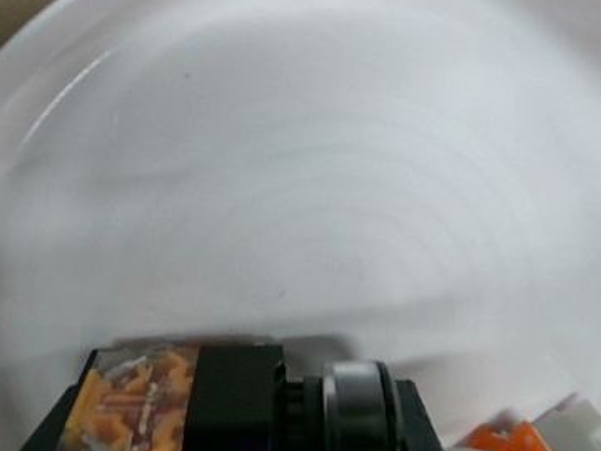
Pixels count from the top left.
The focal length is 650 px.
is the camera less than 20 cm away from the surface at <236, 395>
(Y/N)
Y

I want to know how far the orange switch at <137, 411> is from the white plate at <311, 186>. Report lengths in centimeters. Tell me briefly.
Around 5.8 cm, point to point.

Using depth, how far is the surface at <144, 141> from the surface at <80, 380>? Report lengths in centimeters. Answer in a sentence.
They're about 5.1 cm apart.

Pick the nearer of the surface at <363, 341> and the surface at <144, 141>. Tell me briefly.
The surface at <144, 141>, I think.

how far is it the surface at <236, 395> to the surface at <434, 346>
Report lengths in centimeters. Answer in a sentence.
They're about 5.5 cm apart.

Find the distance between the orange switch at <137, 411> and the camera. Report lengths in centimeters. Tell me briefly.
Approximately 12.7 cm.

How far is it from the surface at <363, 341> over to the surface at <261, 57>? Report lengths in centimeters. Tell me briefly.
Estimated: 7.2 cm.

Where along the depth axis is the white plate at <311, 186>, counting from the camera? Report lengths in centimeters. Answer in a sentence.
Its depth is about 14.3 cm.

